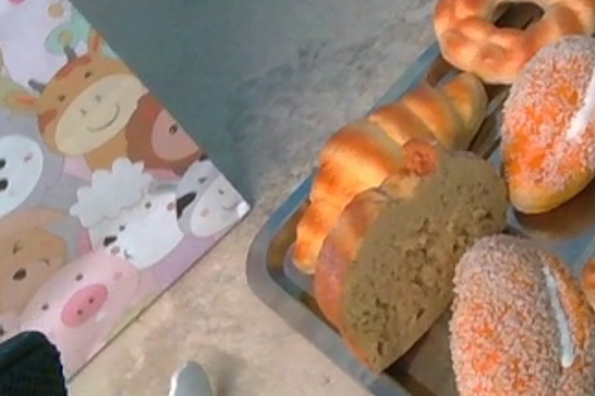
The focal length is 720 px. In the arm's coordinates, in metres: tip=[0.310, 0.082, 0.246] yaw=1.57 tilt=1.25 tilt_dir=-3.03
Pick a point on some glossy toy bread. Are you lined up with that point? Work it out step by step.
Glossy toy bread: pixel (562, 118)
Spot straight below the gripper: below the image
Error right in the image ≈ 0.016 m
Error up in the image ≈ 0.209 m
Image right, in the arm's axes = (cos(yaw), sin(yaw)) = (cos(1.57), sin(1.57)) = (0.001, 1.000)
Image up, in the arm's axes = (-sin(yaw), cos(yaw)) = (-1.000, 0.001)
Move = error right × image right + error up × image up = 0.016 × (0.001, 1.000) + 0.209 × (-1.000, 0.001) = (-0.209, 0.016) m
Goal = tip + move = (0.310, 0.082) + (-0.209, 0.016) = (0.101, 0.098) m
Length of the move = √((-0.209)² + 0.016²) = 0.210 m
Lined up (within 0.02 m)? 0.210 ≥ 0.02, so no
